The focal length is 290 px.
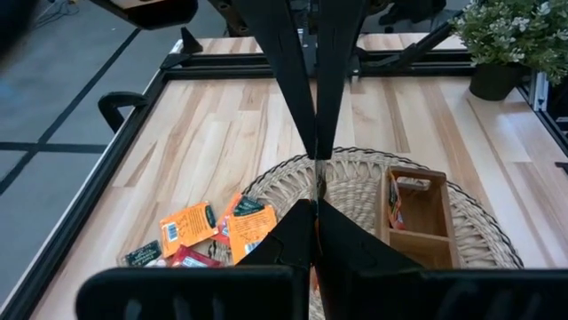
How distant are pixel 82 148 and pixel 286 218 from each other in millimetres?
2066

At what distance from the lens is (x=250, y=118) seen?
1.799ft

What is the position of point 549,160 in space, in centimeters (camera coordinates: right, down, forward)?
(40.5, -0.4, 43.5)

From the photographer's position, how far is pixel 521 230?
1.201 feet

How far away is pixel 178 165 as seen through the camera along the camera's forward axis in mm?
483

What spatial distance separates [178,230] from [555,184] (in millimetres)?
537

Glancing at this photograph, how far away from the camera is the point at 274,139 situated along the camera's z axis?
50.7 centimetres

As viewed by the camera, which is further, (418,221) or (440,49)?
(440,49)

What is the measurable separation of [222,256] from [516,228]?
1.257 feet

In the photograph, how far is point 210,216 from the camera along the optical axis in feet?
1.33

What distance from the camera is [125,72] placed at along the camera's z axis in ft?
7.47

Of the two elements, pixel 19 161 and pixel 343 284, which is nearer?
pixel 343 284

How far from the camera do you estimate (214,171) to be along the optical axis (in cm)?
46.9

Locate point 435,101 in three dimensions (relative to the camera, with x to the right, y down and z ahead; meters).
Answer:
(0.285, -0.116, 0.544)

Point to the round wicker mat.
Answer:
[355,181]

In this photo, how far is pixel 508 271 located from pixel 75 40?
354.8 cm

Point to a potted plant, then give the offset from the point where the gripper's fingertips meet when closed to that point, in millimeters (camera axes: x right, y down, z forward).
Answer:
(506,40), offset (312, -198, 306)

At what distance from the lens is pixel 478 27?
446 millimetres

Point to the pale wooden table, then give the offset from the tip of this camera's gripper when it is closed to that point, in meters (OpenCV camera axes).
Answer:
[214, 125], offset (-0.145, -0.089, 0.432)

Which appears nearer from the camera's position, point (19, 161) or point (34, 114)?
point (19, 161)

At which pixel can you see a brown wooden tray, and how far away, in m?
(416,216), 0.374 m
